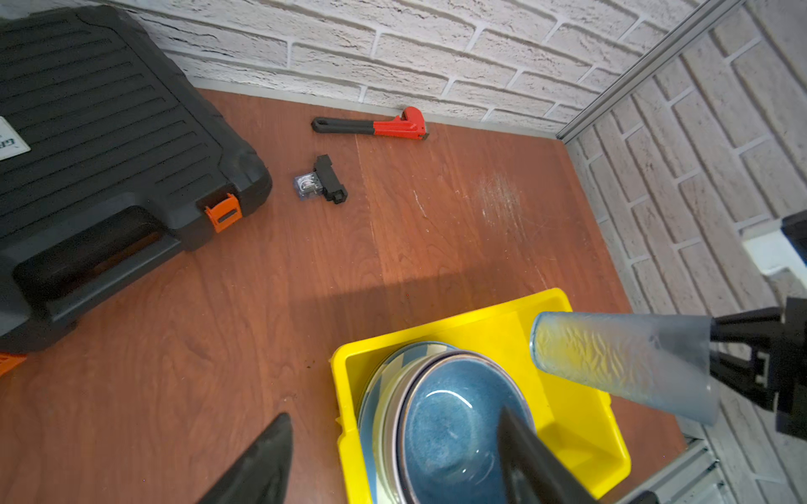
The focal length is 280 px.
From the camera's view, relative to the translucent blue-grey tumbler, the blue bowl at column 449, row 464 is on the left.
Toward the blue bowl at column 449, row 464, the translucent blue-grey tumbler must move in the image in this vertical direction: down.
